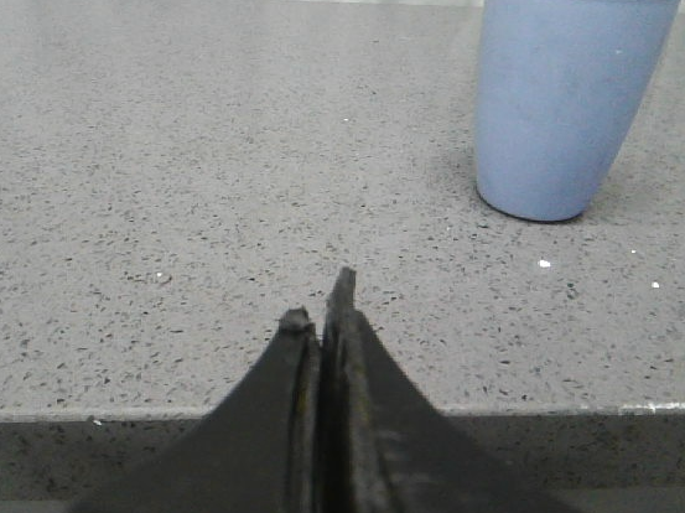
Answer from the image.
[request] Does the spot at (650,286) or the spot at (462,102) sit farther from the camera?
[reply] The spot at (462,102)
[request] Give the depth of the spot at (19,274) relative to the camera. (Unit: centimeters)
[reply] About 23.8 centimetres
[request] If I'm looking through this camera, how far away is the spot at (506,223), in centimeters?
[reply] About 29.2 centimetres
